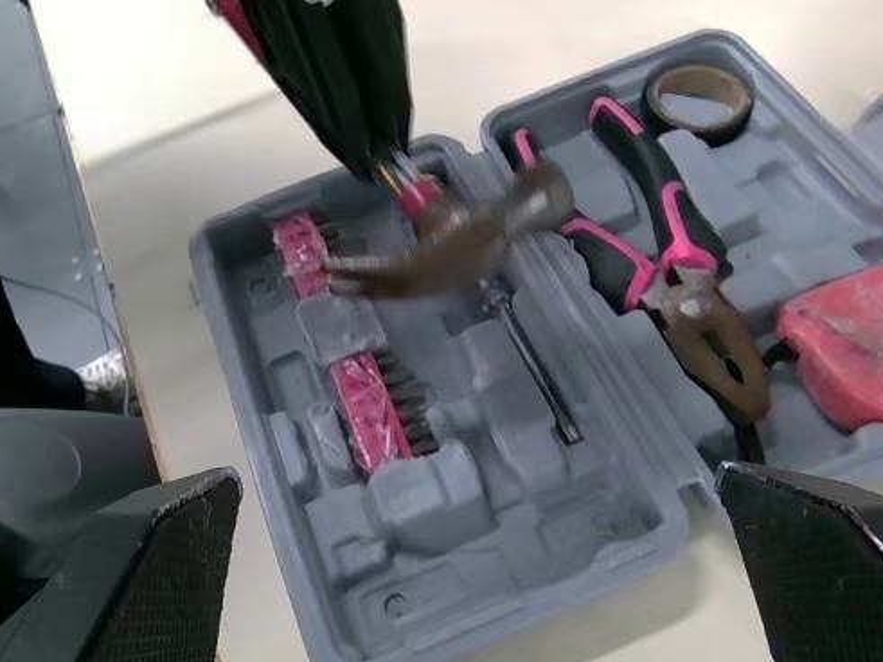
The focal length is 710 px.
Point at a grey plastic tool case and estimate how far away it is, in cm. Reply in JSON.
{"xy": [466, 544], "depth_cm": 22.9}
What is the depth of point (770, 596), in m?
0.089
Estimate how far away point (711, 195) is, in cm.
26.9
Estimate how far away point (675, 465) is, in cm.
22.1
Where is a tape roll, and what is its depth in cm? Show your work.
Location: (698, 98)
Endpoints: (643, 89), (751, 113)
Size in the image = sqrt((751 - 643)^2 + (113 - 89)^2) = 111 px
Real size ≈ 4.4 cm
Depth = focal length * real size / size in the image = 710 * 4.4 / 111 = 28.1 cm
